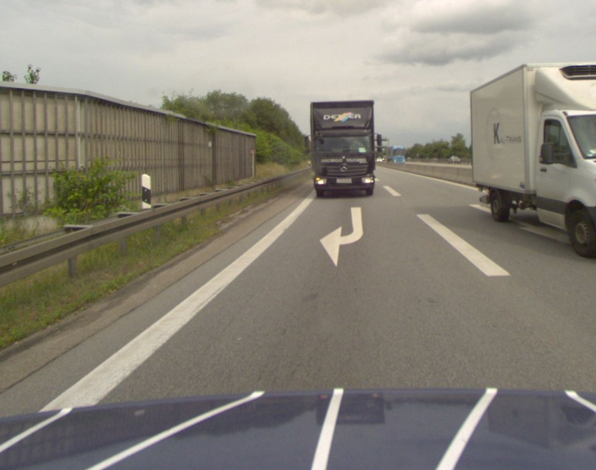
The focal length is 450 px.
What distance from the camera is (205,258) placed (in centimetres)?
805

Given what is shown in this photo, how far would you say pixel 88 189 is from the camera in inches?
392

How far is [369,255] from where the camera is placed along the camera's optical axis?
765cm

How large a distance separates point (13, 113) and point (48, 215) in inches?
80.9

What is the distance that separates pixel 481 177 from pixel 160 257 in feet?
23.6

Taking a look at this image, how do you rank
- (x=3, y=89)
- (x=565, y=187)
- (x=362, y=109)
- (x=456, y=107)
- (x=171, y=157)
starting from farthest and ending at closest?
1. (x=362, y=109)
2. (x=171, y=157)
3. (x=456, y=107)
4. (x=3, y=89)
5. (x=565, y=187)

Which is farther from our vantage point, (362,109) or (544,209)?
(362,109)

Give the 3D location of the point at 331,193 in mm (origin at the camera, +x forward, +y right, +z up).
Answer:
(20378, 1606, 1909)

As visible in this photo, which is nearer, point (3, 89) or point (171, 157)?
point (3, 89)

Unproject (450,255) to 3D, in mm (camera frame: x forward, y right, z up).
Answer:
(7348, 2536, -317)

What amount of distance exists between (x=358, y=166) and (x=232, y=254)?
373 inches

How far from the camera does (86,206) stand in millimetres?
9460

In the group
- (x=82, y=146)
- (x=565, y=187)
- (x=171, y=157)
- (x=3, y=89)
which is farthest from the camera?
(x=171, y=157)

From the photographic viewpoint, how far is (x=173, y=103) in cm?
1583

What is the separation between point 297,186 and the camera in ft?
84.8

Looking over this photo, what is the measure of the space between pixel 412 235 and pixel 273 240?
9.35 feet

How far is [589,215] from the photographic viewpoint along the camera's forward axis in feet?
22.0

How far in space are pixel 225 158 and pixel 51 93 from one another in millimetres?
11700

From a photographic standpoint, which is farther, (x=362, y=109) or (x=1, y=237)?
(x=362, y=109)

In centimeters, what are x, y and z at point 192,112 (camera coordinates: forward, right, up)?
(1552, -355, 426)

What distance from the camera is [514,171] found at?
8.46 metres

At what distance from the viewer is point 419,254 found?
24.9ft

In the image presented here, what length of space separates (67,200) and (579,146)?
10.3m
